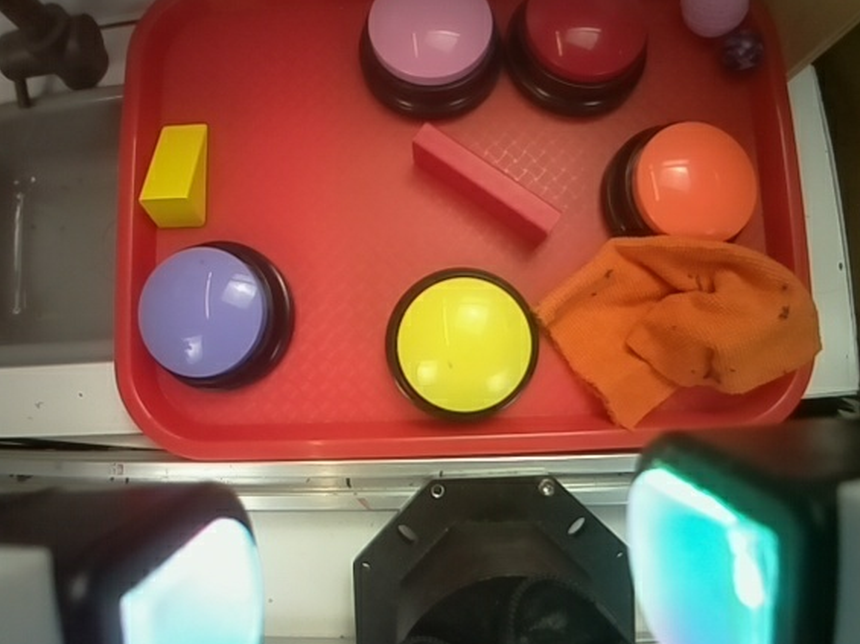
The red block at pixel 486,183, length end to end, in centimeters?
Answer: A ruler laid along the red block at pixel 486,183 would read about 9.3 cm.
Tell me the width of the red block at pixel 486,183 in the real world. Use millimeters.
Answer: The red block at pixel 486,183 is roughly 24 mm across.
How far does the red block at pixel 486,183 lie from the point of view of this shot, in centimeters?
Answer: The camera sees the red block at pixel 486,183 at a depth of 28.2 cm.
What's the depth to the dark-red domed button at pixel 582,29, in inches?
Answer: In this image, the depth of the dark-red domed button at pixel 582,29 is roughly 11.2 in.
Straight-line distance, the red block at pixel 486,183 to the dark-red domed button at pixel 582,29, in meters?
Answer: The distance of the red block at pixel 486,183 from the dark-red domed button at pixel 582,29 is about 0.110 m.
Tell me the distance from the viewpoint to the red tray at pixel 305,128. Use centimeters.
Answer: The estimated depth of the red tray at pixel 305,128 from the camera is 31.5 cm.
